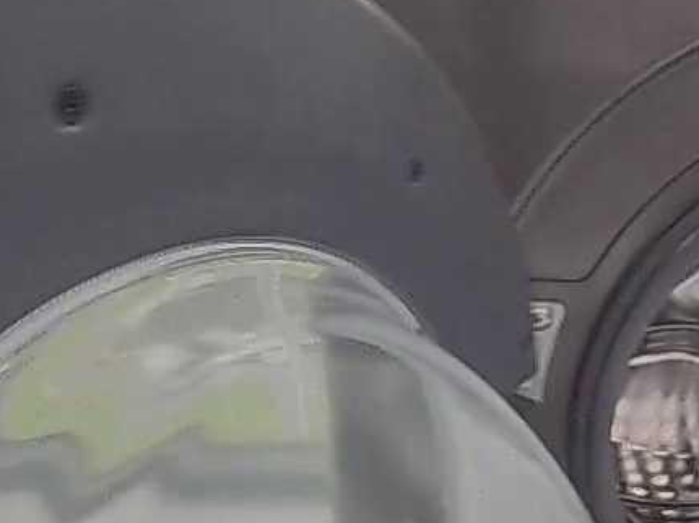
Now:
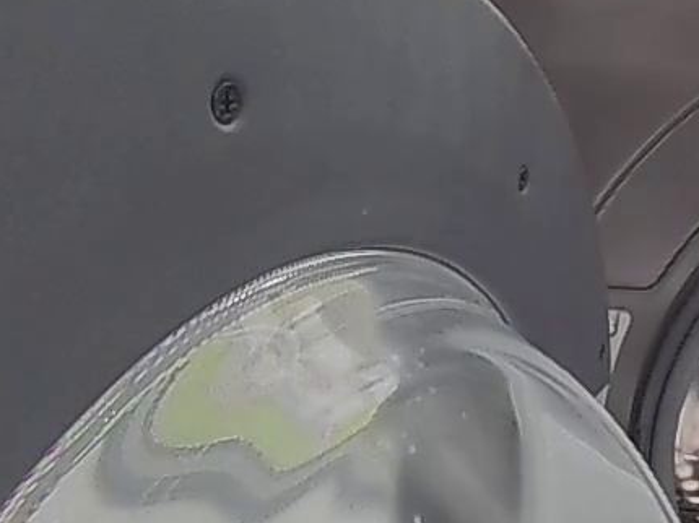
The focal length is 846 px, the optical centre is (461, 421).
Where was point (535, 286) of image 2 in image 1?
[433, 278]
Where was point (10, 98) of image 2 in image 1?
out of view
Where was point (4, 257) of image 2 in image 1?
out of view
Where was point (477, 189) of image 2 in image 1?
[362, 182]
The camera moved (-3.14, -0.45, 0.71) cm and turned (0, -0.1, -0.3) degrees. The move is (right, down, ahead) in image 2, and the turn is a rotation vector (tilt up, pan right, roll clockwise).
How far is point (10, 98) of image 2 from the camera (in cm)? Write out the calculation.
Match in image 1: out of view, so can't triangulate
Depth by eye ≈ 9.8 cm
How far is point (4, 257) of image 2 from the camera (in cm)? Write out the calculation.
Match in image 1: out of view, so can't triangulate
Depth by eye ≈ 10.4 cm
